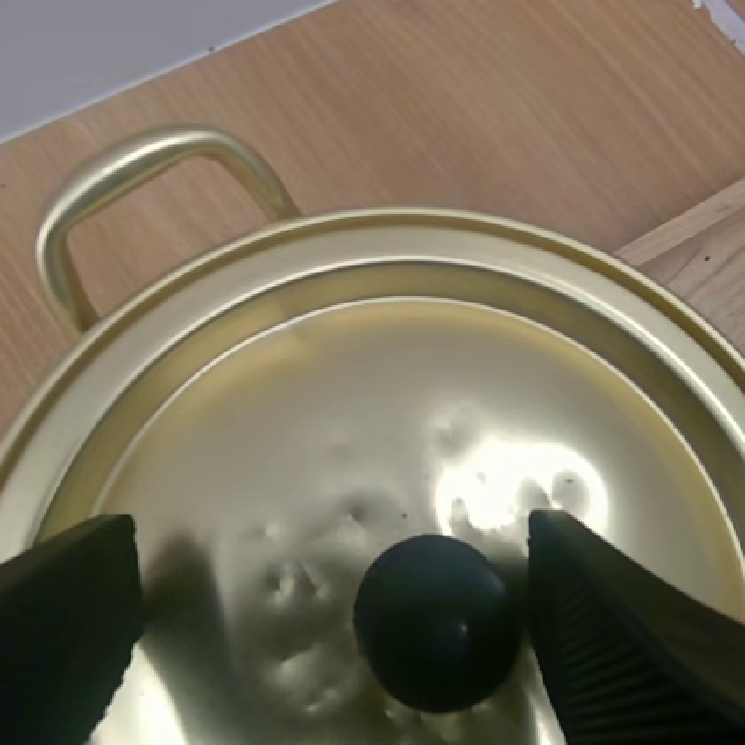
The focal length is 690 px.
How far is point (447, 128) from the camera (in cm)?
24.9
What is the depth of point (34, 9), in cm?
24.7
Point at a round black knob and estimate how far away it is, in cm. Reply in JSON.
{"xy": [437, 623], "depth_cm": 9.9}
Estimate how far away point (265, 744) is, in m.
0.118
